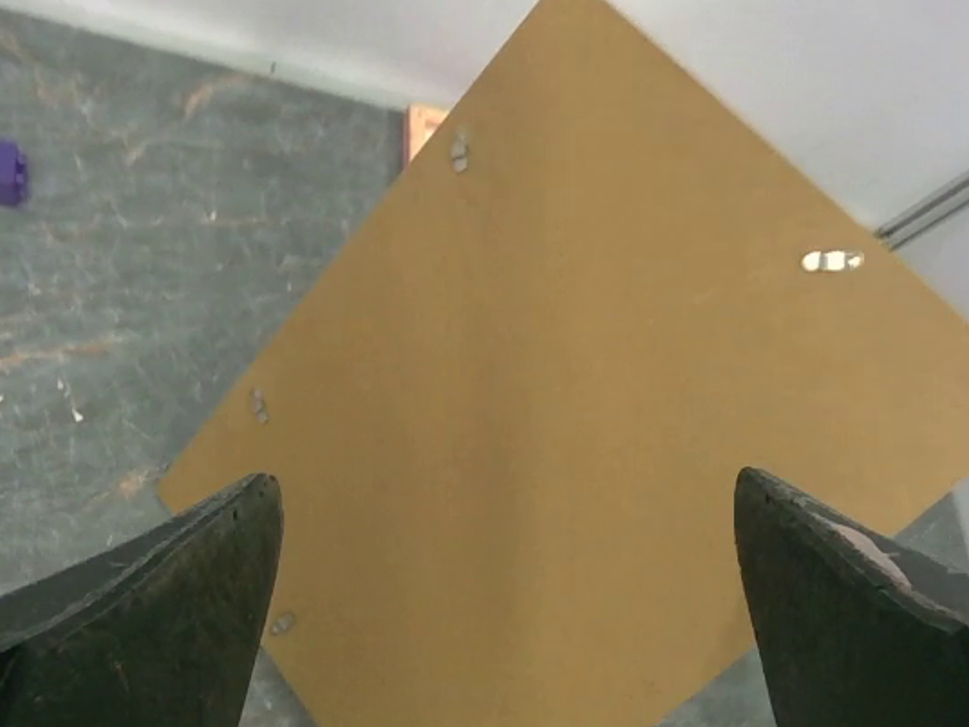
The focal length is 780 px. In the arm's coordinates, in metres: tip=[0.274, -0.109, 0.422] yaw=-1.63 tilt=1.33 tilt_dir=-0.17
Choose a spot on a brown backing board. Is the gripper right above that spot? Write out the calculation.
Brown backing board: at (563, 344)
Going straight down, the gripper lands at: (233, 668)
Gap right in the picture ≈ 0.105 m
Gap up in the picture ≈ 0.134 m
Picture right, in the arm's axes = (cos(yaw), sin(yaw)) = (cos(-1.63), sin(-1.63)) = (-0.059, -0.998)
Picture up, in the arm's axes = (-sin(yaw), cos(yaw)) = (0.998, -0.059)
Move = gap right * picture right + gap up * picture up = 0.105 * (-0.059, -0.998) + 0.134 * (0.998, -0.059) = (0.128, -0.113) m
New position = tip + move = (0.274, -0.109) + (0.128, -0.113) = (0.402, -0.222) m
Distance to move = sqrt(0.128^2 + (-0.113)^2) = 0.171 m
Lined up (within 0.02 m)? 0.171 >= 0.02, so no
